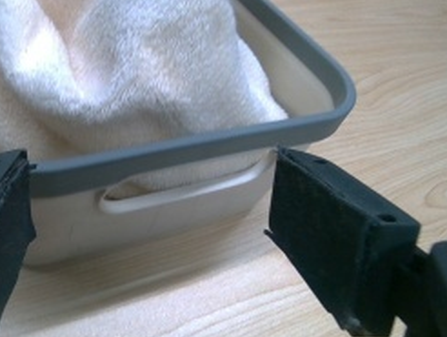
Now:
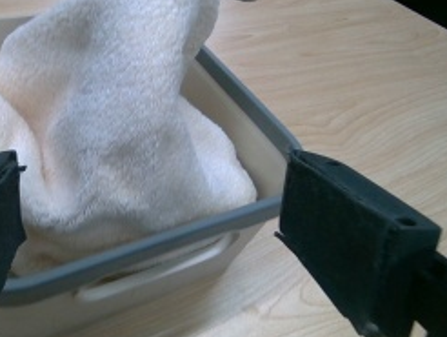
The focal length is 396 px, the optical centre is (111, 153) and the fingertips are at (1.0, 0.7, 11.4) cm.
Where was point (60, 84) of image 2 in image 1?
out of view
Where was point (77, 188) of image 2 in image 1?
[112, 74]
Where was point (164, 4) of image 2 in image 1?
out of view
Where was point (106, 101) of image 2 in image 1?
out of view
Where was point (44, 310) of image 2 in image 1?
[64, 217]
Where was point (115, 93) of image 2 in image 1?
out of view
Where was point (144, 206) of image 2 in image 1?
[186, 99]
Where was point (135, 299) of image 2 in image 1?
[156, 228]
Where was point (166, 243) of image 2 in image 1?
[205, 145]
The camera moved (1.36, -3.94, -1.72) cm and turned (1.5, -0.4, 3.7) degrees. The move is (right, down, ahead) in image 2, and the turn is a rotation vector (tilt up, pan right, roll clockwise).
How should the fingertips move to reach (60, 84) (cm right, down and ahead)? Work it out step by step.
In image 1: out of view, so can't triangulate
Depth by eye ≈ 20.3 cm
Right of the camera = (x - centre x) × depth / focal length = (60 - 111) × 20.3 / 396 = -2.6 cm
Down from the camera = (y - centre y) × depth / focal length = (84 - 153) × 20.3 / 396 = -3.5 cm
From the fingertips = (right, down, depth) - fingertips = (-2.6, -3.5, 20.3) - (1.0, 0.7, 11.4) = (-3.6, -4.2, 8.9) cm
If I closed now, would that point be between the fingertips? no
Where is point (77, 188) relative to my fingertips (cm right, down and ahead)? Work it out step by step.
In image 1: (112, 74)
Lens distortion: small
With the camera's turn undone = (112, 74) rotated by (-1.5, 0.4, -3.7) degrees = (110, 85)
Parallax in y = 85 - 188 = -103 px
Pixels from centre = 85 - 153 = -68 px
Depth = (focal length × move down - pixels from centre × move ahead) / parallax = (396 × (-3.94) - (-68) × (-1.72)) / (-103) = (-1560.24 - 116.96) / (-103) = -1677.2 / (-103) = 16.3 cm
Right of the camera = (x - centre x) × depth / focal length = (77 - 111) × 16.3 / 396 = -1.4 cm
Down from the camera = (y - centre y) × depth / focal length = (188 - 153) × 16.3 / 396 = 1.4 cm
From the fingertips = (right, down, depth) - fingertips = (-1.4, 1.4, 16.3) - (1.0, 0.7, 11.4) = (-2.4, 0.7, 4.9) cm
If I closed now, would that point be between the fingertips? no
